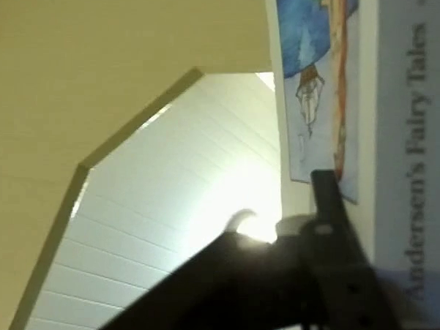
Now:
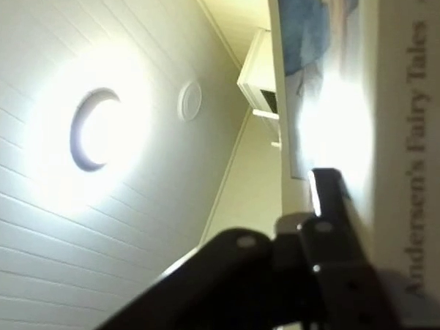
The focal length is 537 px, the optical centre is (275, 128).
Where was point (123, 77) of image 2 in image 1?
[253, 191]
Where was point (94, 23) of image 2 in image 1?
[224, 153]
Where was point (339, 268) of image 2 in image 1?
on the gripper
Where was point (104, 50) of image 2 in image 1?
[235, 173]
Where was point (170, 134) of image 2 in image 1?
hidden
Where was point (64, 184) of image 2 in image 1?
hidden
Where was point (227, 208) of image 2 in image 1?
hidden
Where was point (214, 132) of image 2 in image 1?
hidden
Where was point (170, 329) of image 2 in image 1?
on the gripper
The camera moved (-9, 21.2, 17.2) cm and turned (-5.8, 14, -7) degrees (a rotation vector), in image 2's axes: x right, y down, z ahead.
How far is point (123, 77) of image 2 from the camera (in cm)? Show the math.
In image 1: (253, 191)
Lens distortion: small
With the camera's turn undone = (253, 191) rotated by (5.8, -14, 7) degrees = (114, 126)
Parallax in y = 126 - 77 = 49 px
Pixels from centre = 126 - 128 = -2 px
Depth = (focal length · move down - pixels from centre · move ahead) / parallax = (537 · 21.2 - (-2) · 17.2) / 49 = (11384.4 - (-34.4)) / 49 = 11418.8 / 49 = 233.0 cm
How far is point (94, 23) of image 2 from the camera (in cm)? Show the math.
In image 1: (224, 153)
Lens distortion: small
With the camera's turn undone = (224, 153) rotated by (5.8, -14, 7) degrees = (86, 83)
Parallax in y = 83 - 23 = 60 px
Pixels from centre = 83 - 128 = -45 px
Depth = (focal length · move down - pixels from centre · move ahead) / parallax = (537 · 21.2 - (-45) · 17.2) / 60 = (11384.4 - (-774)) / 60 = 12158.4 / 60 = 202.6 cm
